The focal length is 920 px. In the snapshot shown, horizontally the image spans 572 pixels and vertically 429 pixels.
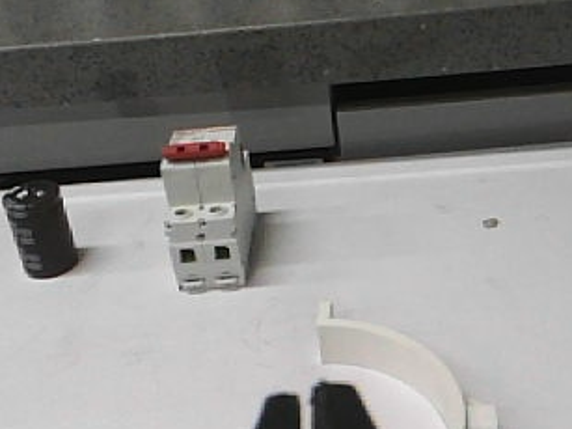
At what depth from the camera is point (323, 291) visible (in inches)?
18.01

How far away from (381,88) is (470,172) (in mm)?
78

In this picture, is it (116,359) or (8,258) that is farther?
(8,258)

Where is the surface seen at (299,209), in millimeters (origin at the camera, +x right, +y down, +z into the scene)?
(8, -3, 532)

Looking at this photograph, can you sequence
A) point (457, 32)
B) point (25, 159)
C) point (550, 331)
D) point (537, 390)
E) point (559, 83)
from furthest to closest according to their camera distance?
point (25, 159) → point (559, 83) → point (457, 32) → point (550, 331) → point (537, 390)

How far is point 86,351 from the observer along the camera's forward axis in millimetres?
438

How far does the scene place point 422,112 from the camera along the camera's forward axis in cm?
56.4

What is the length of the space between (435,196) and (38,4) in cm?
30.3

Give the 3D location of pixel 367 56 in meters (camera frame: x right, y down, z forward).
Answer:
(0.048, -0.092, 0.533)

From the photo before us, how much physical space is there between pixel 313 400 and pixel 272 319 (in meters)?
0.332

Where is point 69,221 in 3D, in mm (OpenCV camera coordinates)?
(-130, 4, 557)

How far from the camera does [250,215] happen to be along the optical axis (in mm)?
501

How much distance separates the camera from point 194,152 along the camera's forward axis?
455 millimetres

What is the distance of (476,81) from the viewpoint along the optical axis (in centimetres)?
56.4

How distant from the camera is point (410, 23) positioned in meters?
0.521

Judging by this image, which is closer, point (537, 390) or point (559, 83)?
point (537, 390)

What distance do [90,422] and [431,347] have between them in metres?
0.151

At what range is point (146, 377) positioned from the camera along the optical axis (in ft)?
1.363

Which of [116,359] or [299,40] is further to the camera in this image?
[299,40]

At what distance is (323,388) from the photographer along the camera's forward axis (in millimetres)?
114

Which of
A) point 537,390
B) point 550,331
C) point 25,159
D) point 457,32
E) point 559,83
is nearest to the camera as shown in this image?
point 537,390

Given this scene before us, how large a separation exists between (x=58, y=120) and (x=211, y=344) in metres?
0.222

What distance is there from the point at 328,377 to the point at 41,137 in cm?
28.4
